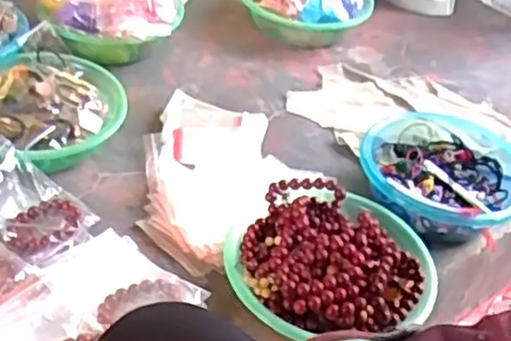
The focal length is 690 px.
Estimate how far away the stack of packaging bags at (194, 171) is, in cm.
94.7
